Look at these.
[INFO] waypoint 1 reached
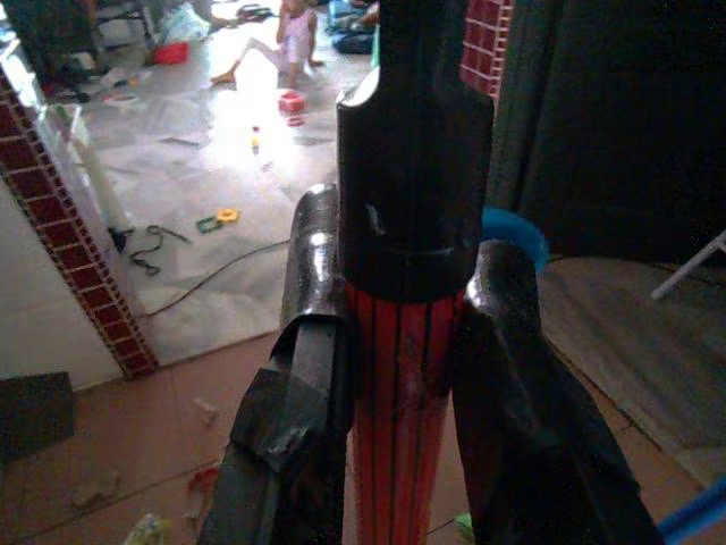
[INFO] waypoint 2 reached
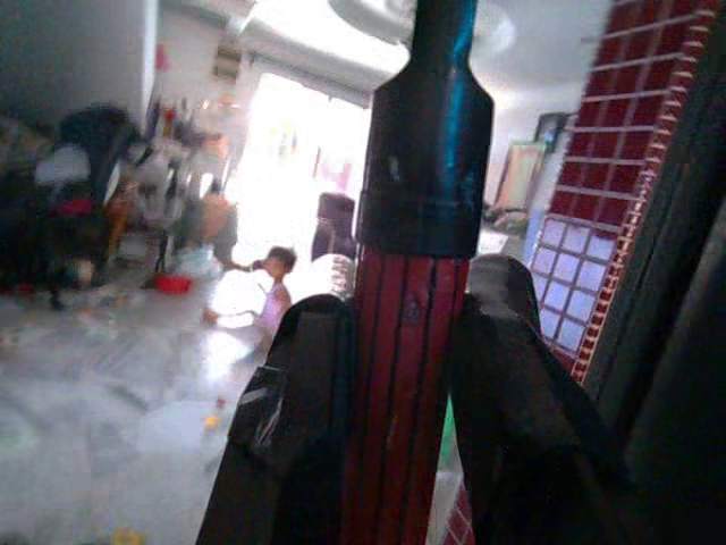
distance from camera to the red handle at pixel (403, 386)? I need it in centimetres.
~8.3 centimeters
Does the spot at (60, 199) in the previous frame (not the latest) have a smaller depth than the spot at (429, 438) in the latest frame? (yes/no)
No
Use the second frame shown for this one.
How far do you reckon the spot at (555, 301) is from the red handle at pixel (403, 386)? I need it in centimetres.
~73.0 centimeters
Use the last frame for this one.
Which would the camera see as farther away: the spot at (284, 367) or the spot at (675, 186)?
The spot at (675, 186)
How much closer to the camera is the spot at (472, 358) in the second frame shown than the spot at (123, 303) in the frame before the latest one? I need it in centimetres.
83.2 centimeters
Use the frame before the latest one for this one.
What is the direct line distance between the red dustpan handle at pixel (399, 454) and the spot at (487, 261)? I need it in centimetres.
~4.3 centimeters
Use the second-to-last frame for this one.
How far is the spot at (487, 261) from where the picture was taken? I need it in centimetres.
~8.4 centimeters
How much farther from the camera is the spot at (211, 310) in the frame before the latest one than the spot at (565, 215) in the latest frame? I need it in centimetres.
40.5 centimeters
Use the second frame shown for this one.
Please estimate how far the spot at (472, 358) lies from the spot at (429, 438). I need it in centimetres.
~2.1 centimeters
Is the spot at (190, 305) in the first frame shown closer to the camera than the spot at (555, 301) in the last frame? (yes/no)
No
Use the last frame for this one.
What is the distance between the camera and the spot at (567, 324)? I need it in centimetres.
~72.0 centimeters
